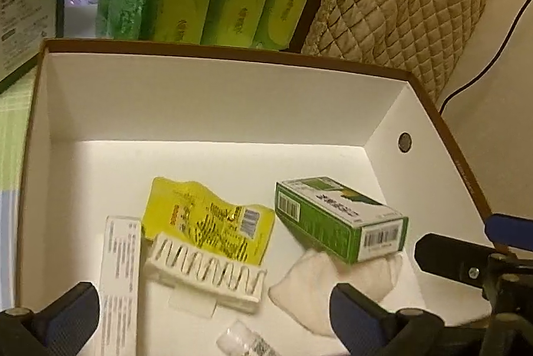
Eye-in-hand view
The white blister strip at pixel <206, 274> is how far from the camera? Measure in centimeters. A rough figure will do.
31 cm
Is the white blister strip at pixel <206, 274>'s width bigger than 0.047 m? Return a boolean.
false
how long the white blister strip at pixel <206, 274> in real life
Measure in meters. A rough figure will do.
0.09 m
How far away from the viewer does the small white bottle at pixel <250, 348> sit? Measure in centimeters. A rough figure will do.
31 cm
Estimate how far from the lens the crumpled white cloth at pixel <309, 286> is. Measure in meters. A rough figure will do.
0.34 m
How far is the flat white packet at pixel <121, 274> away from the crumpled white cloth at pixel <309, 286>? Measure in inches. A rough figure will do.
6 in
